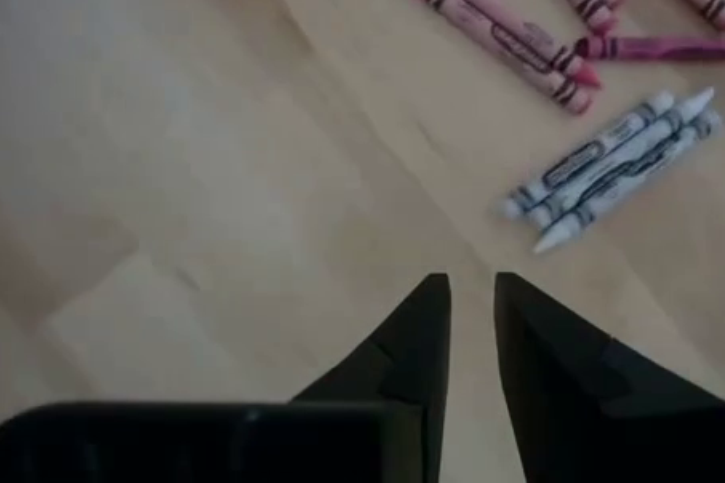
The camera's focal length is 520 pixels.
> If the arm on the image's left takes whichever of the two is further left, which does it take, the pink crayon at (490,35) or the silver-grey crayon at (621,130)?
the pink crayon
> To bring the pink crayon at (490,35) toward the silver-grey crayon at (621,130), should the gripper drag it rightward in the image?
yes
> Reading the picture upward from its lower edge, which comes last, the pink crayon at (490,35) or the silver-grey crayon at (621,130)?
the pink crayon
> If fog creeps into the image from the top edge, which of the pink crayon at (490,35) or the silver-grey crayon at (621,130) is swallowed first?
the pink crayon
